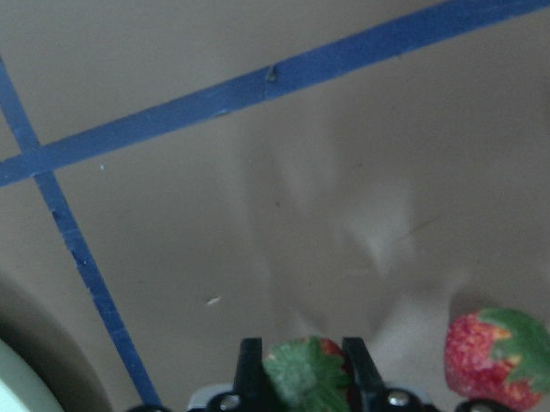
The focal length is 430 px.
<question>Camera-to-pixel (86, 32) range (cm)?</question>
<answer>14.4</answer>
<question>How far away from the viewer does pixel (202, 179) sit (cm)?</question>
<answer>15.3</answer>
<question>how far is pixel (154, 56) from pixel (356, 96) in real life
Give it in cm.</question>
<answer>6.8</answer>
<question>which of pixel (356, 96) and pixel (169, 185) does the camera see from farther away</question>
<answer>pixel (169, 185)</answer>
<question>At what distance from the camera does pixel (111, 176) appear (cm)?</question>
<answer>16.1</answer>
